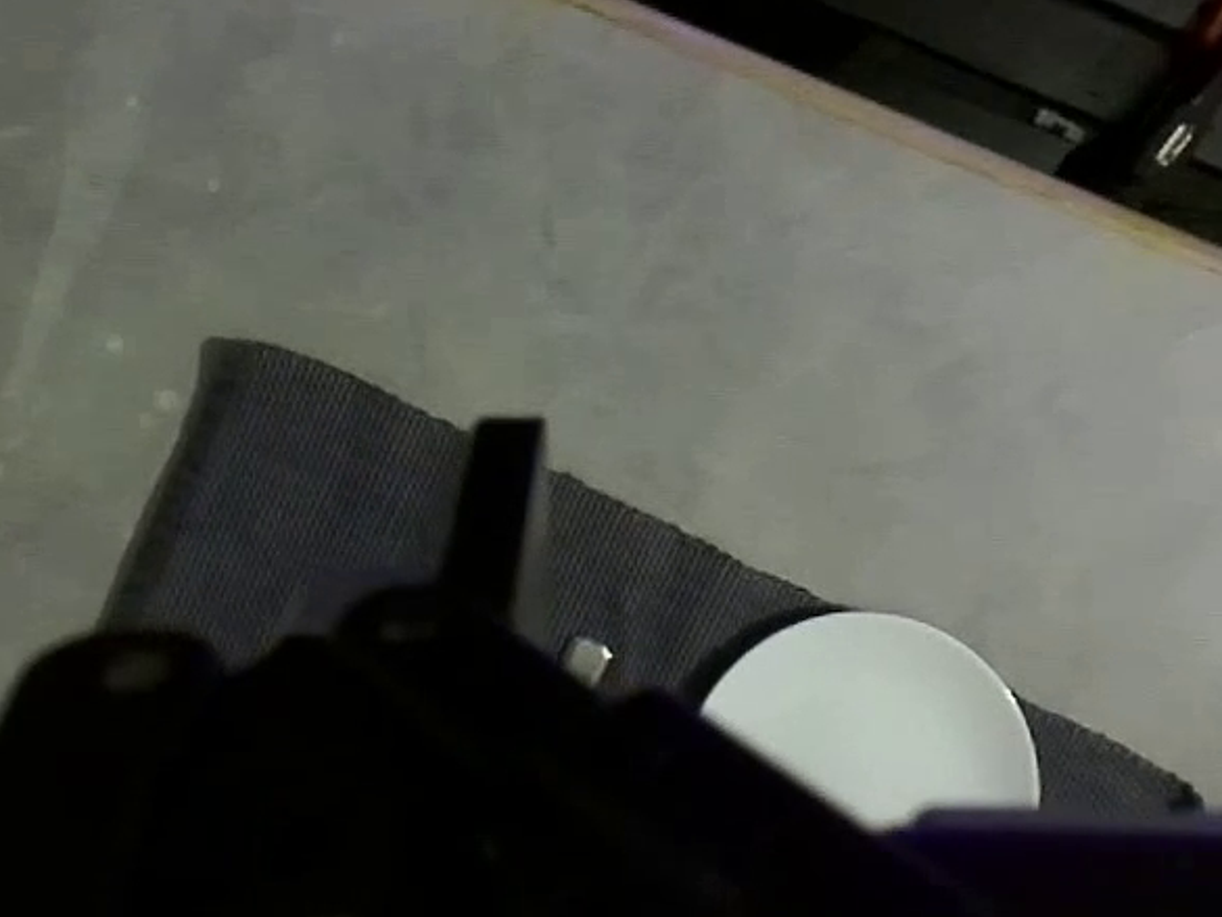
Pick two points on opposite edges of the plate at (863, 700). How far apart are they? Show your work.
Actual span: about 11.8 cm
Edges: (769, 636), (1016, 807)
Apparent span = sqrt((1016 - 769)^2 + (807 - 636)^2) = 300 px
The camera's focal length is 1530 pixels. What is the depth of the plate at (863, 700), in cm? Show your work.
Depth = focal length * actual span / apparent span = 1530 * 11.8 / 300 = 60.2 cm
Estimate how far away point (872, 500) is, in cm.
60.5
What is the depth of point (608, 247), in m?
0.600
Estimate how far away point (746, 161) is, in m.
0.603
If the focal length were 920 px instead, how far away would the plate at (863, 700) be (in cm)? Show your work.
Depth = focal length * actual span / apparent span = 920 * 11.8 / 300 = 36.2 cm
